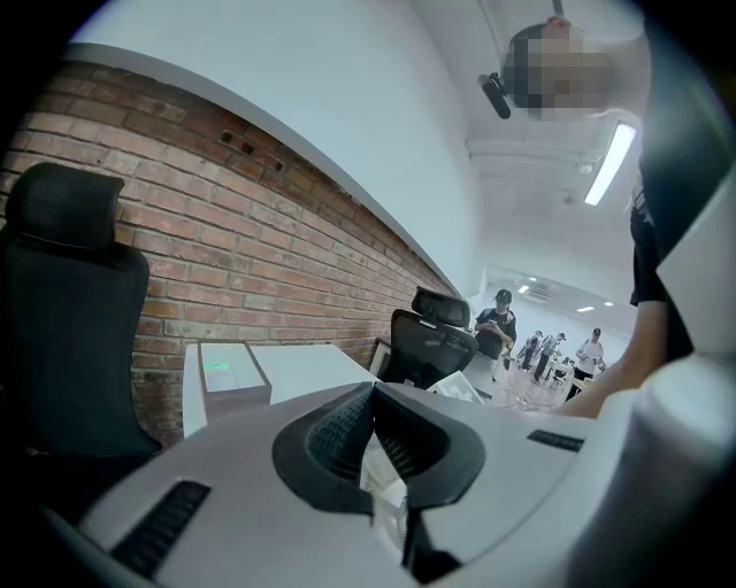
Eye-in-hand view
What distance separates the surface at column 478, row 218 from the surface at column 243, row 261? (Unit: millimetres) Roughly 3083 mm.
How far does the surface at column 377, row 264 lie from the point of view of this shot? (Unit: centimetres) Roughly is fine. Roughly 102 cm.
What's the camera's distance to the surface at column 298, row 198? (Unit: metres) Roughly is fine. Roughly 0.56 m.
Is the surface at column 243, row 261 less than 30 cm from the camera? No.
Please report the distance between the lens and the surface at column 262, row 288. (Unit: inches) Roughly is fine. Roughly 22 in.
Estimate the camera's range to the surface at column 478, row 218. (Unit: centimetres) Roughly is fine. Roughly 239 cm.
